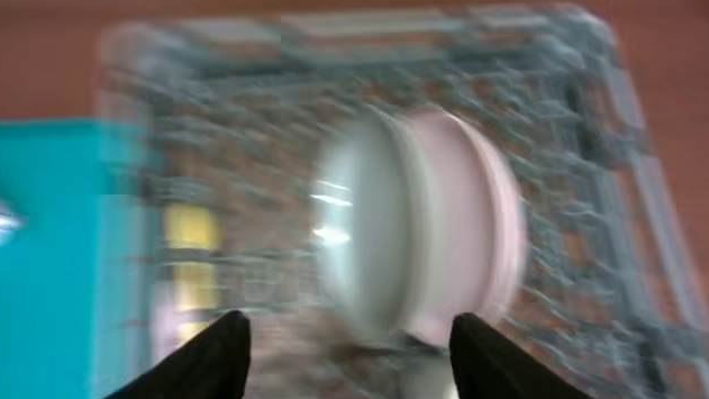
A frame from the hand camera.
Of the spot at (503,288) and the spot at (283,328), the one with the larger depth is the spot at (283,328).
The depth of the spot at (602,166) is 403 millimeters.
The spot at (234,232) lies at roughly 399 millimeters from the camera.
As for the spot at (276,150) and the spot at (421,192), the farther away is the spot at (276,150).
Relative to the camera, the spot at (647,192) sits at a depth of 359 millimeters.
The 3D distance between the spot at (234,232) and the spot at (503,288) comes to 285 millimeters.
